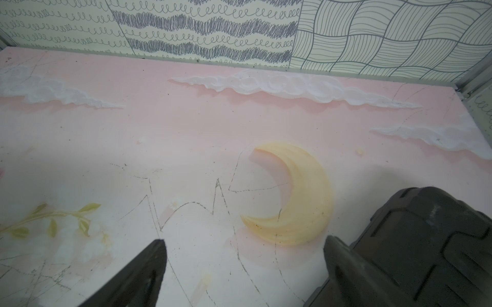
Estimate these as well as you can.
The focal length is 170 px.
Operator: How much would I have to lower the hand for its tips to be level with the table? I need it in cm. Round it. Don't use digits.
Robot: Fifteen centimetres.
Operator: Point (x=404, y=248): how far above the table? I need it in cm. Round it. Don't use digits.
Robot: Eight centimetres.
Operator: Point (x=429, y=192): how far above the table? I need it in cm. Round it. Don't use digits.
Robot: Seven centimetres.
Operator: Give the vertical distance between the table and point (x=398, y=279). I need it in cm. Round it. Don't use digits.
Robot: Eight centimetres.
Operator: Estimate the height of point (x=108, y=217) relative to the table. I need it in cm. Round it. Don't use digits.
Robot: Zero centimetres.
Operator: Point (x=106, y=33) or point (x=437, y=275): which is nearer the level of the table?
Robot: Point (x=106, y=33).
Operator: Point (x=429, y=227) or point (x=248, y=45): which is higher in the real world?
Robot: Point (x=429, y=227).
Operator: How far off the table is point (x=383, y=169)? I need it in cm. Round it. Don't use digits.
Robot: Zero centimetres.
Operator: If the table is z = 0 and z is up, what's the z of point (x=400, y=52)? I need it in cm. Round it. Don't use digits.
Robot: Four centimetres.
